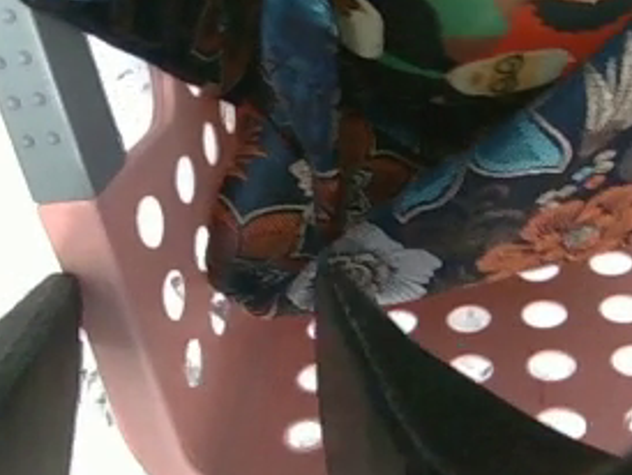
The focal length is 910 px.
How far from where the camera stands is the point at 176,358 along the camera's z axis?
0.153 metres

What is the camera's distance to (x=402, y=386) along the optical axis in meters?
0.096

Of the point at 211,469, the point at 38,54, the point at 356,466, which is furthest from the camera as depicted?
the point at 211,469

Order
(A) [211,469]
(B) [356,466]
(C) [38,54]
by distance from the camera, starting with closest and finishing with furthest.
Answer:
(B) [356,466], (C) [38,54], (A) [211,469]

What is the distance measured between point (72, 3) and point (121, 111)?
107mm

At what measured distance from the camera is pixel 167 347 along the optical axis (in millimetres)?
150

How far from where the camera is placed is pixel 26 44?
11.6cm

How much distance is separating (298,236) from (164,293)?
0.029 metres

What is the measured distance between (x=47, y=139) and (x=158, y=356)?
0.136ft

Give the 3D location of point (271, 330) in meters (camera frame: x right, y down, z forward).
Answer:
(-0.010, 0.019, 0.189)

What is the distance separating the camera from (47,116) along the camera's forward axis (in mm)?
121

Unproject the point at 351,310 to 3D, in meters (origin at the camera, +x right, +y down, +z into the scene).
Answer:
(0.004, 0.009, 0.121)

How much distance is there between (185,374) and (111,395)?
0.050ft

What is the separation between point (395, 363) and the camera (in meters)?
0.102

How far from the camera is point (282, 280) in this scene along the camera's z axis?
170 millimetres

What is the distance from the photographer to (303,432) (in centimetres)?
16.7

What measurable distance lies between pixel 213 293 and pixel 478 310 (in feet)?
0.172

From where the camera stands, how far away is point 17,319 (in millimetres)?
116

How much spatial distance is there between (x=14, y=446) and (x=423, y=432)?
41 mm

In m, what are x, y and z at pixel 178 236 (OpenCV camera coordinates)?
(-0.024, 0.000, 0.159)

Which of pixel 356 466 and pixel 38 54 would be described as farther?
pixel 38 54
